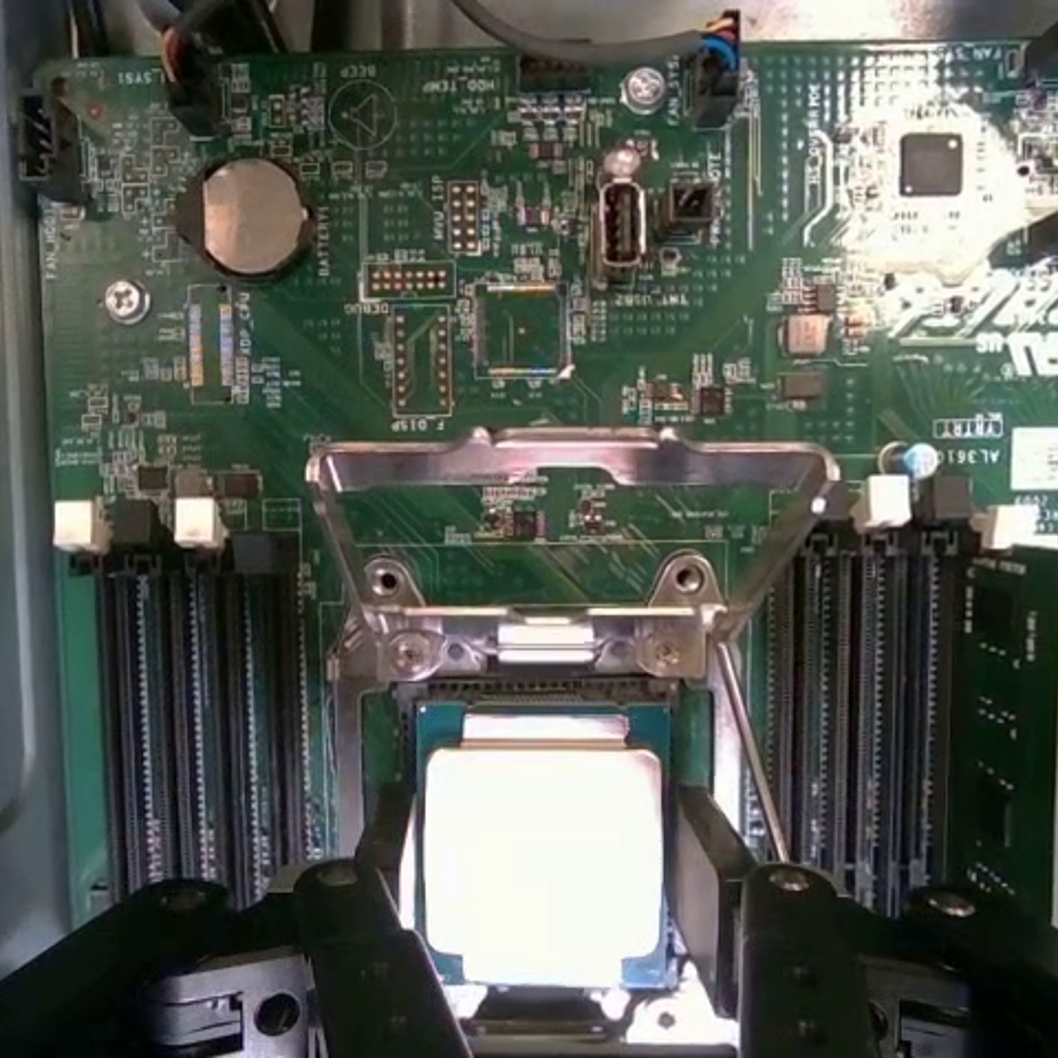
Q: distance from camera to the module? Answer in centimetres. Answer in a sentence.
A: In this image, the depth of the module is roughly 14.3 centimetres.
Q: How wide does the hand have to open to take the coin battery? Answer in centimetres. Answer in a sentence.
A: The coin battery is roughly 2.3 centimetres across.
Q: What's the depth to the cpu? Answer in centimetres. Answer in a sentence.
A: The cpu is at a depth of 14.4 centimetres.
Q: How far does the cpu at (538, 862) sit from the module at (1006, 728)? Answer in centimetres. Answer in a sentence.
A: The segment joining the module and the cpu has a length of 8.1 centimetres.
